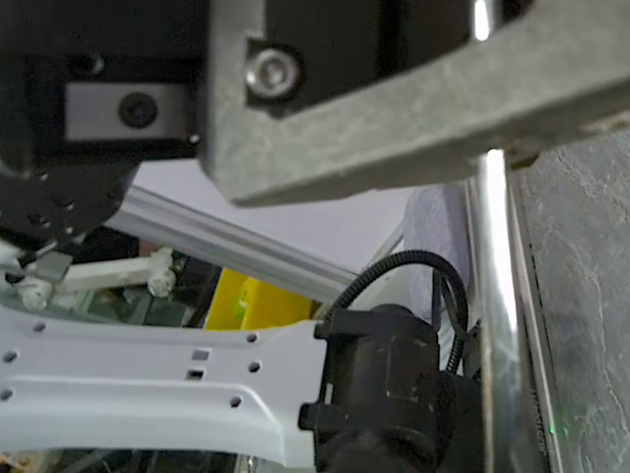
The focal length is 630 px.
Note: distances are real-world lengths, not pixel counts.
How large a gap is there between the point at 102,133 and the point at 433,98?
6.7 centimetres

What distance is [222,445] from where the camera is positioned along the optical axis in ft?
1.310

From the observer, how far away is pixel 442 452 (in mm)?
400

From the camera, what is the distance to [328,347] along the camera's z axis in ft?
1.367

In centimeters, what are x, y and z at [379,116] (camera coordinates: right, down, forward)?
(0.8, -1.3, 7.5)

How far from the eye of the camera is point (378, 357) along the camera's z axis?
40.0 centimetres

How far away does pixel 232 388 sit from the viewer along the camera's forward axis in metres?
0.399

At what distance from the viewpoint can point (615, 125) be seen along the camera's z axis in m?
0.059

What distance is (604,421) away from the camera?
0.375 metres

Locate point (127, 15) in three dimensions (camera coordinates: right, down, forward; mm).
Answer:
(-27, -32, 106)

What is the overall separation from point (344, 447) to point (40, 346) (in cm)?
17.1

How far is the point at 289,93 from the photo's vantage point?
98 mm

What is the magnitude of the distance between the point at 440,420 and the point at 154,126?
323mm

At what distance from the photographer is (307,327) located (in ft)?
1.390

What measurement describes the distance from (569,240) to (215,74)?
412 mm

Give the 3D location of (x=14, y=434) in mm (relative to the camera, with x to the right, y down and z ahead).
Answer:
(-139, 87, 407)
